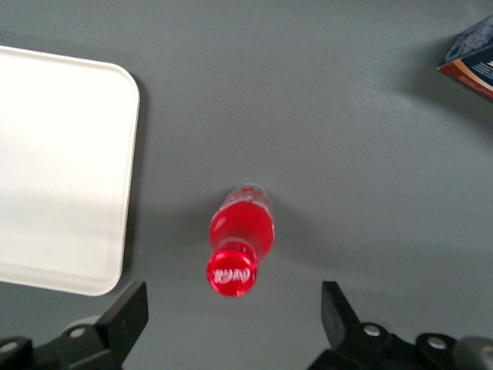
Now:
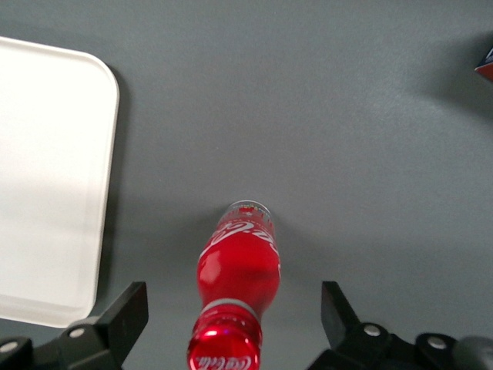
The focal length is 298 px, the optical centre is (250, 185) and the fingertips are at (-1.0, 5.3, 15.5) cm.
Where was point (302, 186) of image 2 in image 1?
[294, 171]
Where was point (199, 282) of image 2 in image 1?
[210, 236]
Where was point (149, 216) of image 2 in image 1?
[165, 199]
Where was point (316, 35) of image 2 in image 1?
[302, 44]
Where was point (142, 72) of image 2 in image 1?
[158, 77]
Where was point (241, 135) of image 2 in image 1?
[242, 128]
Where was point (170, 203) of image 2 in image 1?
[183, 188]
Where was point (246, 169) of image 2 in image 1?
[247, 158]
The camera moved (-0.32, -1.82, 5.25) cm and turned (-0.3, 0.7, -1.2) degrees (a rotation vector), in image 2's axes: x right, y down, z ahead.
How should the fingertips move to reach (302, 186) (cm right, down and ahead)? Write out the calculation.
In image 1: (294, 171)
Lens distortion: small
Without the rotation = (294, 171) rotated by (0.3, -0.7, 1.2) degrees = (291, 170)
Parallax in y = 170 - 186 = -16 px
Pixels from centre = 170 - 185 = -15 px
Depth = (focal length · move down - pixels from centre · move ahead) / parallax = (298 · (-1.82) - (-15) · 5.25) / (-16) = (-542.36 - (-78.75)) / (-16) = -463.61 / (-16) = 29.0 cm
Right of the camera = (x - centre x) · depth / focal length = (302 - 250) · 29.0 / 298 = 5.1 cm
Down from the camera = (y - centre y) · depth / focal length = (186 - 185) · 29.0 / 298 = 0.1 cm
From the fingertips = (right, down, depth) - fingertips = (5.1, 0.1, 29.0) - (-1.0, 5.3, 15.5) = (6.1, -5.2, 13.5) cm
Between the fingers? no
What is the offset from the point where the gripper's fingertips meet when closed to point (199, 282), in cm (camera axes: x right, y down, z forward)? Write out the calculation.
In image 1: (210, 236)
Lens distortion: small
Without the rotation = (210, 236) rotated by (0.3, -0.7, 1.2) degrees = (205, 234)
Parallax in y = 234 - 282 = -48 px
Pixels from centre = 234 - 185 = 49 px
Depth = (focal length · move down - pixels from centre · move ahead) / parallax = (298 · (-1.82) - 49 · 5.25) / (-48) = (-542.36 - 257.25) / (-48) = -799.61 / (-48) = 16.7 cm
Right of the camera = (x - centre x) · depth / focal length = (199 - 250) · 16.7 / 298 = -2.9 cm
Down from the camera = (y - centre y) · depth / focal length = (282 - 185) · 16.7 / 298 = 5.4 cm
From the fingertips = (right, down, depth) - fingertips = (-2.9, 5.4, 16.7) - (-1.0, 5.3, 15.5) = (-1.9, 0.1, 1.2) cm
Between the fingers? maybe
